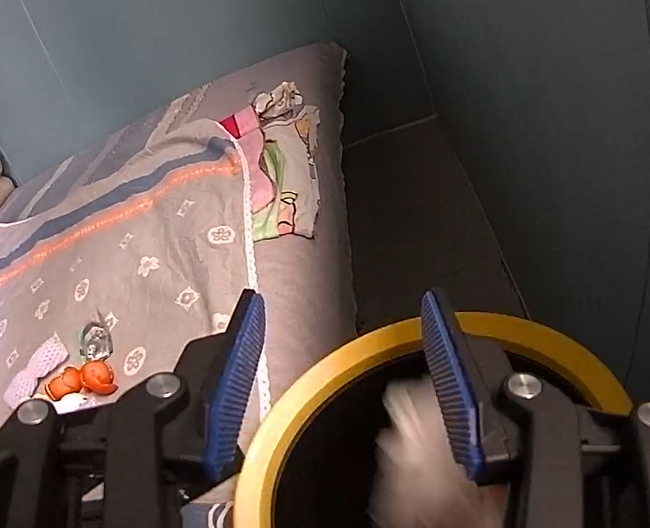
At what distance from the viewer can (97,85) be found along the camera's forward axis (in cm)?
166.5

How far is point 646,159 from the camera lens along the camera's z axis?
0.771 feet

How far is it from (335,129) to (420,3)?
1.348 feet

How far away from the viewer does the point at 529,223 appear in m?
0.685

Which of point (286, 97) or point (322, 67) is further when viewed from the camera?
point (322, 67)

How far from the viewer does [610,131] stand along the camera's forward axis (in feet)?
0.899

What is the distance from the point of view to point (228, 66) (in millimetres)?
1623

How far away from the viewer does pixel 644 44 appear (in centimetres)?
18.2

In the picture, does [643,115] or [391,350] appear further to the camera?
[391,350]

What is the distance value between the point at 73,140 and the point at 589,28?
7.056 ft

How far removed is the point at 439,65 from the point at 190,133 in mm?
684

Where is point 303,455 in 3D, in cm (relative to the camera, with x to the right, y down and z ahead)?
(-1.8, 15.3, 33.5)

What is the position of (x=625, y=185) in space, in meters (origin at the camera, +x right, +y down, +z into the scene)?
(0.227, -0.050, 0.282)

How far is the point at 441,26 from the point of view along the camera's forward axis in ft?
2.772

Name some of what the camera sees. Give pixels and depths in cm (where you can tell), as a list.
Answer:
- white crumpled tissue (414, 477)
- grey patterned bedspread (167, 265): 68.7 cm

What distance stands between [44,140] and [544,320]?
218.4 centimetres

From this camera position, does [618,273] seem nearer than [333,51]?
Yes

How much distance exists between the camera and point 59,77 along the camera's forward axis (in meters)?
1.632
